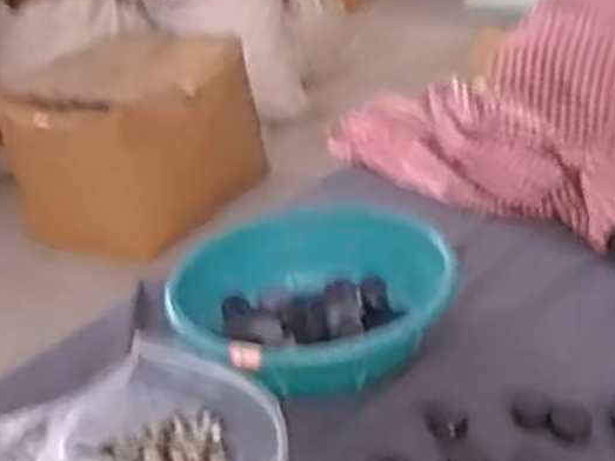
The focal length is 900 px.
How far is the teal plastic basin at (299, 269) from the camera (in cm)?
83.9
